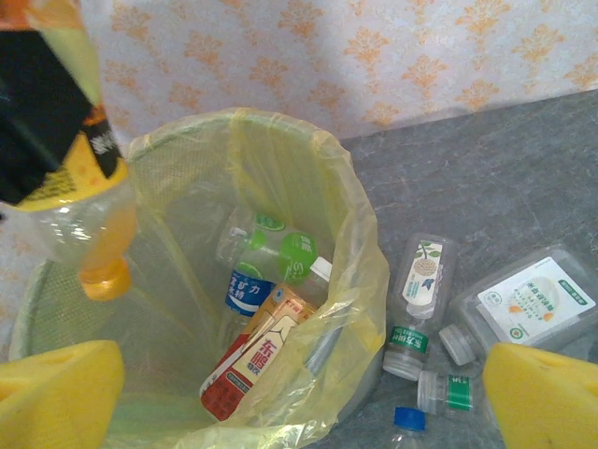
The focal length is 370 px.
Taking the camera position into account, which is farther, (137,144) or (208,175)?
(208,175)

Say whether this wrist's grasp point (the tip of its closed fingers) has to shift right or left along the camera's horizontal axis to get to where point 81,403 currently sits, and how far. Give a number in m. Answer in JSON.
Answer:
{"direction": "left", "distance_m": 0.048}

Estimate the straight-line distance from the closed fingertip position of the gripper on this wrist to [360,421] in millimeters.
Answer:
375

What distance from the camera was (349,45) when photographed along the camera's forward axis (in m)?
0.486

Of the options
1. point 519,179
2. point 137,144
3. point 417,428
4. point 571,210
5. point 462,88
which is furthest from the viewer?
point 462,88

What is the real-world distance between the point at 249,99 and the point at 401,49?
0.776 feet

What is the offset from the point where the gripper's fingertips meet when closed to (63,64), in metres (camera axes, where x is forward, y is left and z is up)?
(0.067, 0.107, 0.105)

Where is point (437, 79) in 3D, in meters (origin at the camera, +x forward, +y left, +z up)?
(0.523, -0.194, 0.205)

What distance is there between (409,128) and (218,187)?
1.180 feet

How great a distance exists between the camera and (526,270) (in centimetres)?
38.1

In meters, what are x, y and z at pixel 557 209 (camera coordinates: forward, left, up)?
(0.456, -0.321, 0.016)

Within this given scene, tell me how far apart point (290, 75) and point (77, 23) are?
0.384 metres

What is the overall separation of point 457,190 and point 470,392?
0.272 meters

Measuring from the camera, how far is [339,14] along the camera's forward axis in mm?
452

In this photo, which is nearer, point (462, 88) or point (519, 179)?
point (519, 179)

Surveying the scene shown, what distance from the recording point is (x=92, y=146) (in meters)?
0.194

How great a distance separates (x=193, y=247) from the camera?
42.7 cm

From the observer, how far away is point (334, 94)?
556 millimetres

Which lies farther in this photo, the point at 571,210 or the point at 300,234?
the point at 571,210

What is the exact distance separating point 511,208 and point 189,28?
48.4cm

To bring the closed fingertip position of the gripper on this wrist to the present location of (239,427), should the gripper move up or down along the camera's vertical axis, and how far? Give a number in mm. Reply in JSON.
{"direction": "down", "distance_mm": 62}

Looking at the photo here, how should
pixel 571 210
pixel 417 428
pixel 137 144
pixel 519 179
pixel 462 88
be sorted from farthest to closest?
pixel 462 88
pixel 519 179
pixel 571 210
pixel 417 428
pixel 137 144

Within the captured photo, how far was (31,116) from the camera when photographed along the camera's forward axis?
152mm

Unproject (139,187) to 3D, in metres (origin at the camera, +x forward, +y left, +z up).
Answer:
(0.347, 0.156, 0.032)

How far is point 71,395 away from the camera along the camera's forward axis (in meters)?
0.074

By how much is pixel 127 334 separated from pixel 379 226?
0.346m

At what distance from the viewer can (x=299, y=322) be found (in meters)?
0.341
